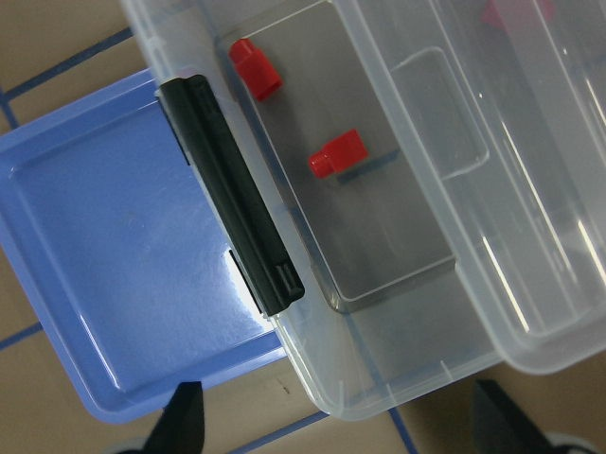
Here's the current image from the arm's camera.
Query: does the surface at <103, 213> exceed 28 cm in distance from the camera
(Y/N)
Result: Y
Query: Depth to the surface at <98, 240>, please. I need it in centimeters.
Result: around 49.2 cm
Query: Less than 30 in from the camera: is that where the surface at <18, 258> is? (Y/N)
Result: Y
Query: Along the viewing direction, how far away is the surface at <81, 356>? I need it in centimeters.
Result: around 49.2 cm
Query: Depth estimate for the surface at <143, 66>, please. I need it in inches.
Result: around 18.5 in
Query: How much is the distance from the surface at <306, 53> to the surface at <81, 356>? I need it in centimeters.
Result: around 41.6 cm
